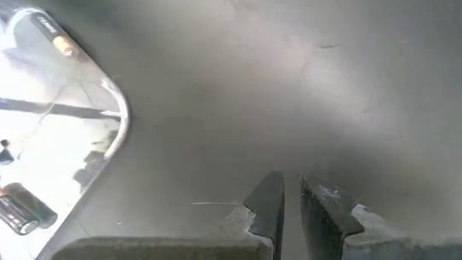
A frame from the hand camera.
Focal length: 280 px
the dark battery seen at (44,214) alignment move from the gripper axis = left by 17.5 cm, down by 7.3 cm
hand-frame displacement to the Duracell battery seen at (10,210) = left by 20.9 cm, down by 7.6 cm, forward by 8.4 cm
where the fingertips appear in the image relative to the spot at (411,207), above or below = above
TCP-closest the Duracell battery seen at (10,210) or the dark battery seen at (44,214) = dark battery
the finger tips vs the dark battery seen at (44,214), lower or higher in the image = higher
